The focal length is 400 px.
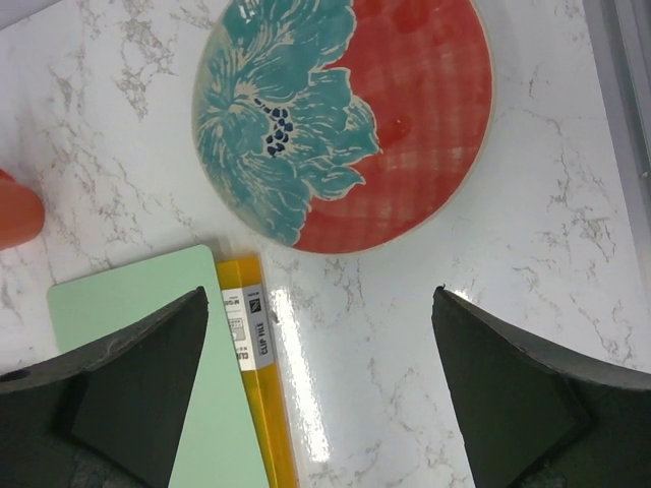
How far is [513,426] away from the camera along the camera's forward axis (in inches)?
3.43

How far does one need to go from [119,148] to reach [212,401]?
251 millimetres

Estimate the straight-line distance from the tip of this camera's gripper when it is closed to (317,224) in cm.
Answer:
14.3

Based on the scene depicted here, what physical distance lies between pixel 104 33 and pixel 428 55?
0.310 metres

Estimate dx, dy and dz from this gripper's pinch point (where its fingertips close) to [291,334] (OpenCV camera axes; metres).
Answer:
(-0.026, 0.057, 0.195)

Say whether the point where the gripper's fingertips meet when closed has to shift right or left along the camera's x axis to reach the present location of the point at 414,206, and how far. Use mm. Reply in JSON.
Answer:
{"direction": "right", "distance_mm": 62}

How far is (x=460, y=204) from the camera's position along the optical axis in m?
0.300

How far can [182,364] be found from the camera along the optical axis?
0.403 feet

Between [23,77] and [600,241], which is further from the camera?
[23,77]

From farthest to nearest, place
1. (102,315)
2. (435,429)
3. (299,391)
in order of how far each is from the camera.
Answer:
(102,315)
(299,391)
(435,429)

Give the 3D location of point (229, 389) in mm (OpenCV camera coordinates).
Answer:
(-81, 125, 341)

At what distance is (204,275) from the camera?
0.341m

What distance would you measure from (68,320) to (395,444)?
342 mm

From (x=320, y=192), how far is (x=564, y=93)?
0.608 ft

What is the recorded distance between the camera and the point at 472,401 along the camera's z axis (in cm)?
11.1

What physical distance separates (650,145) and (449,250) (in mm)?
152

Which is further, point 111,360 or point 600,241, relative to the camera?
point 600,241

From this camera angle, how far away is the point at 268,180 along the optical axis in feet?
0.990

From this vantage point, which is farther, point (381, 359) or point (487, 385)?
point (381, 359)

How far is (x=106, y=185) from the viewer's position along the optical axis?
385 mm

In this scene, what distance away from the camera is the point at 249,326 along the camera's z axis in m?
0.332

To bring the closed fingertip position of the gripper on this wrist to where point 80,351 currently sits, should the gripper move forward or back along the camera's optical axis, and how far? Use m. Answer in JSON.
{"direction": "back", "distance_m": 0.059}

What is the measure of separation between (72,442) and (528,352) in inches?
3.63

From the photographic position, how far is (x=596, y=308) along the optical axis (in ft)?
0.922

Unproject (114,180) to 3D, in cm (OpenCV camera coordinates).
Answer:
(-20.3, -6.2, 38.3)

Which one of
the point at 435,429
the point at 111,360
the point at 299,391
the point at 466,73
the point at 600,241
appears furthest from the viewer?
the point at 299,391

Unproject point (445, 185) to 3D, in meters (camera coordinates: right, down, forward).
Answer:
(0.078, -0.038, 0.257)
